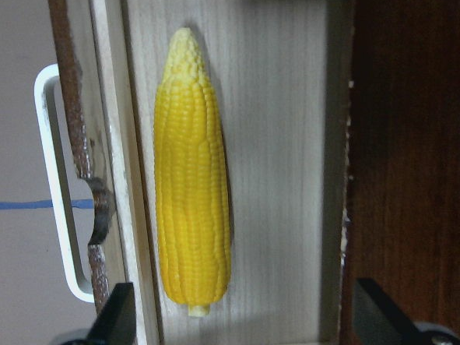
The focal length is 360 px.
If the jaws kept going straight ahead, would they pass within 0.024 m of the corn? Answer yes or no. no
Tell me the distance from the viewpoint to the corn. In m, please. The camera is 0.209 m from the corn.
